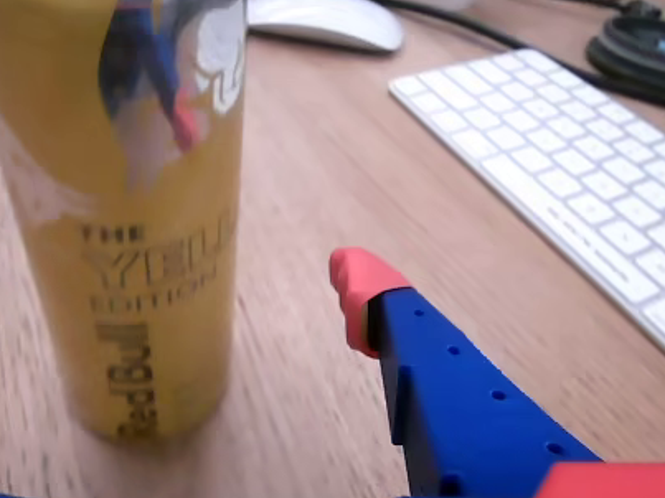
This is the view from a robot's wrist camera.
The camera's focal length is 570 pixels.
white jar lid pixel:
white jar lid not visible
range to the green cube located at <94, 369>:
no green cube in view
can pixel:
<109, 144>
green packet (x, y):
no green packet visible
